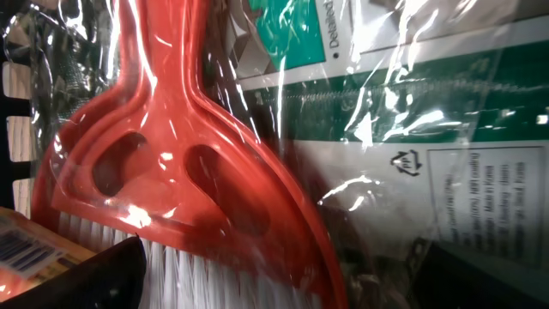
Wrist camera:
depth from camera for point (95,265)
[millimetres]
Roughly 71 millimetres from the viewpoint.
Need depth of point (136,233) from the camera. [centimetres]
Point (136,233) sits about 11.9 centimetres away.
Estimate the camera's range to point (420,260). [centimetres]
The depth is 8.9 centimetres.
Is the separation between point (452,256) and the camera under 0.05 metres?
no
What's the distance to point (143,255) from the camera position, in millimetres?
I'd estimate 96 millimetres.
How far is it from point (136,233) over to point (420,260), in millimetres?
roughly 111 millimetres
